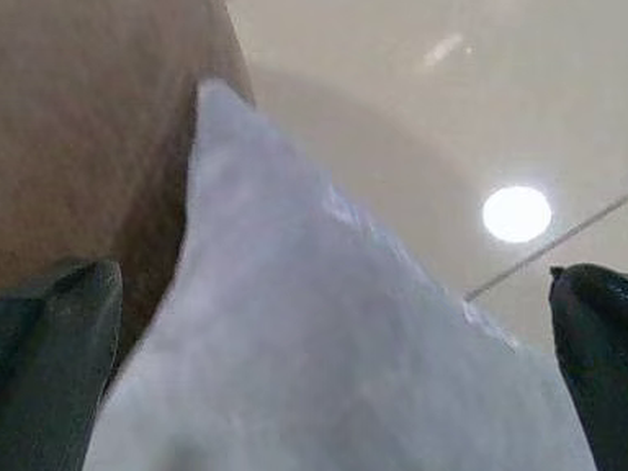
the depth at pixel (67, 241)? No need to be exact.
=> Pixel (67, 241) sits about 23 centimeters away.
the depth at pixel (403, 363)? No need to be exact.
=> Pixel (403, 363) sits about 24 centimeters away.
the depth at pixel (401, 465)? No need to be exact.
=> Pixel (401, 465) sits about 22 centimeters away.
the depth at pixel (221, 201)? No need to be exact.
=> Pixel (221, 201) sits about 25 centimeters away.
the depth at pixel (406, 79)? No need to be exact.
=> Pixel (406, 79) sits about 76 centimeters away.
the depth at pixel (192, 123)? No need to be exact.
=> Pixel (192, 123) sits about 28 centimeters away.
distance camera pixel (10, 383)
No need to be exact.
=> About 7 centimeters.
